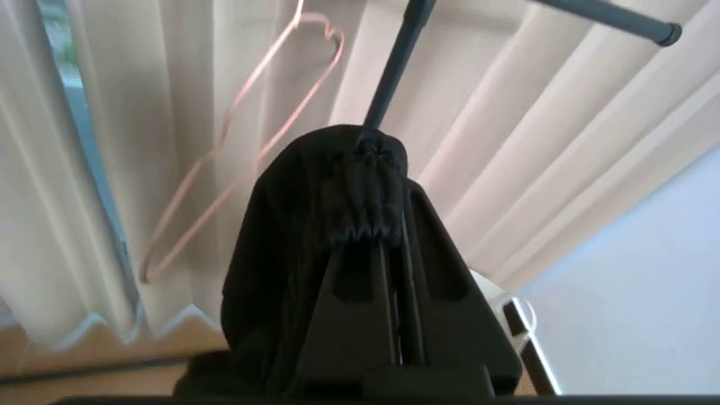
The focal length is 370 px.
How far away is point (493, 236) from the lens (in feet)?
3.591

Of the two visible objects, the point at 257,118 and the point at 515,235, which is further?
the point at 515,235

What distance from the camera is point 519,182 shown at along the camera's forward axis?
88.6 centimetres

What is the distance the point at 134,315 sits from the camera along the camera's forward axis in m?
1.042

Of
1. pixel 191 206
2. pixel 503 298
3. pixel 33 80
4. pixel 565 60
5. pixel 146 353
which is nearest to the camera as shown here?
pixel 33 80

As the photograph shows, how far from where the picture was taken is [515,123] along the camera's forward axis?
71.3 cm

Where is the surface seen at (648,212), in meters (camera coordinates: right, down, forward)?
(0.863, 0.018, 1.051)

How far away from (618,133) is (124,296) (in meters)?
1.270

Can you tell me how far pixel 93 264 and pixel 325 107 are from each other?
660 millimetres

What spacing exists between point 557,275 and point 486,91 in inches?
39.21

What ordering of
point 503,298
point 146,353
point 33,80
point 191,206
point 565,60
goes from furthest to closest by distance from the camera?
point 503,298, point 146,353, point 191,206, point 565,60, point 33,80

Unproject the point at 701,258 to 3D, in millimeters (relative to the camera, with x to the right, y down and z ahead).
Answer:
(920, 139, 947)

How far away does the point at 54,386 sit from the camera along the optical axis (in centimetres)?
97.5

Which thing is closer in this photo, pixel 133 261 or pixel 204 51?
pixel 204 51

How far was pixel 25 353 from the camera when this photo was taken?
1004mm

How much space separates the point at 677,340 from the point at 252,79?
1.285 metres

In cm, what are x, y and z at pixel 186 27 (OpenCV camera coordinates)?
(-23.6, -24.7, 49.6)

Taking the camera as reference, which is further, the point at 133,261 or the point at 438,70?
the point at 133,261

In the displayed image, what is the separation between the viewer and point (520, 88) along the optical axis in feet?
2.132

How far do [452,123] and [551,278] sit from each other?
39.01 inches

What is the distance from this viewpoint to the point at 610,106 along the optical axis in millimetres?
722

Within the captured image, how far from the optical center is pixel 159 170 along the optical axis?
688 millimetres

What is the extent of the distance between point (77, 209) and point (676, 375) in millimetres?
1543
